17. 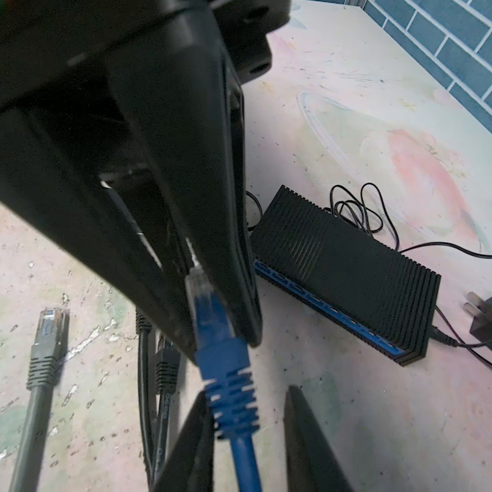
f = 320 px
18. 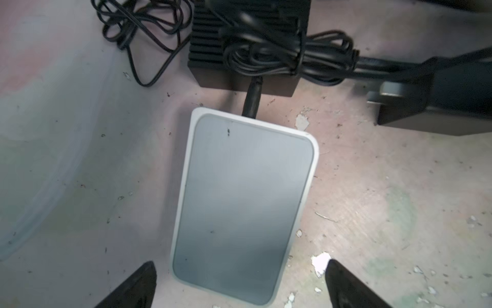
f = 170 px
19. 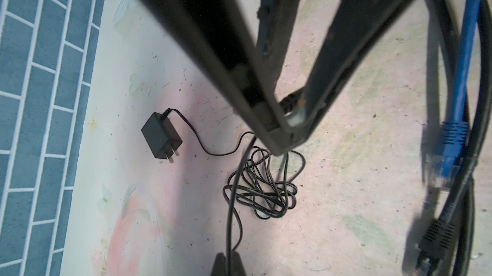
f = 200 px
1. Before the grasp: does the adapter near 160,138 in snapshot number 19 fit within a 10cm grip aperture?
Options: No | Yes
Yes
